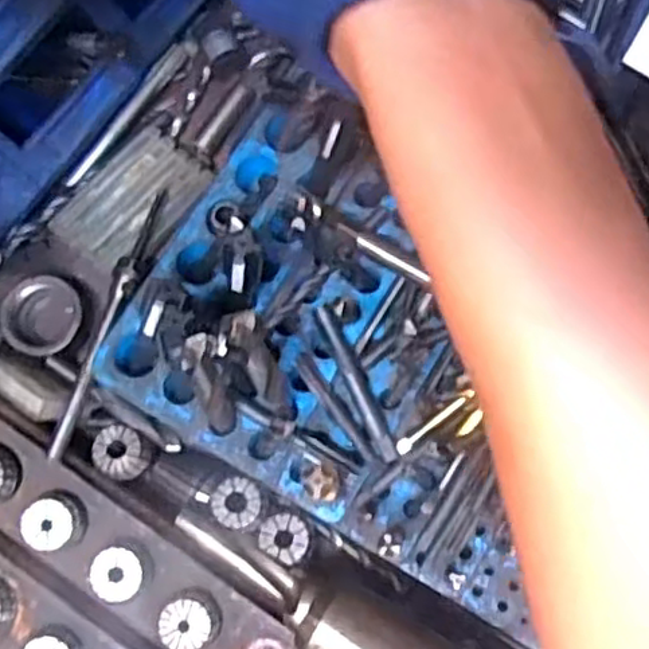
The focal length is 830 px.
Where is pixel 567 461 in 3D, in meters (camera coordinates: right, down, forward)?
(0.069, 0.039, 0.225)

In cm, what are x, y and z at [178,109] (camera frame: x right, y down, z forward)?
(-9.5, -14.0, 56.3)

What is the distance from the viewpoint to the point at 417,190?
0.234 meters

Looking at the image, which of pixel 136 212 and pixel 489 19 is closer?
pixel 489 19

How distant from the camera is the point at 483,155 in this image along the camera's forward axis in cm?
22.5

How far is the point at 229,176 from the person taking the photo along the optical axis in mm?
484

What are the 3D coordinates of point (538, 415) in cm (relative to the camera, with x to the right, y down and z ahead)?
(6.1, 2.6, 22.8)

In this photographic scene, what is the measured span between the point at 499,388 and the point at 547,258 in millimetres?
39

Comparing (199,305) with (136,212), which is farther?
(136,212)

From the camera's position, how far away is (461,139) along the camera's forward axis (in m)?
0.225

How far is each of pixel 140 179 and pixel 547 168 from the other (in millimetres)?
348

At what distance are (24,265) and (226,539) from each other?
221mm

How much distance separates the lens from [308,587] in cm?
42.3

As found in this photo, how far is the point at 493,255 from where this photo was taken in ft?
0.749

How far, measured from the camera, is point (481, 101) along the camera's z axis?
22.3 cm

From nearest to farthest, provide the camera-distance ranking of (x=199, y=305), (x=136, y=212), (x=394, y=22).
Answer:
(x=394, y=22) < (x=199, y=305) < (x=136, y=212)

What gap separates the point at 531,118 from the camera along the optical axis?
0.735 ft

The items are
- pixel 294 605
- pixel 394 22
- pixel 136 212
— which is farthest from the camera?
pixel 136 212

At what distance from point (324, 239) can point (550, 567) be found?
0.268 m

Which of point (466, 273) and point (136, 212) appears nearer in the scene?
point (466, 273)

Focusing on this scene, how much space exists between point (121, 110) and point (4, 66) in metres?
0.104

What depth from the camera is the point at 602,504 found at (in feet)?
0.725
